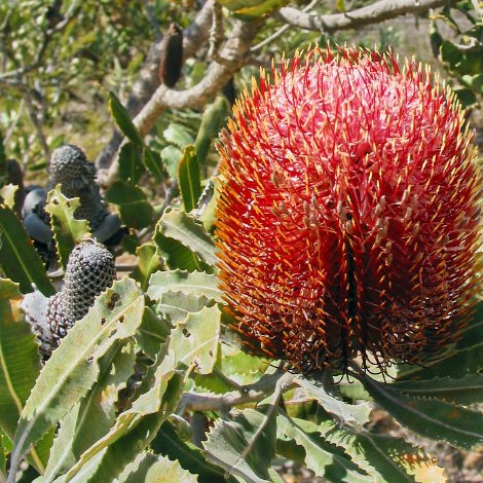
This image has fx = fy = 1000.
less depth (the serrated green leaf at x=78, y=362 vs the grey seed cone at x=77, y=291)	the serrated green leaf
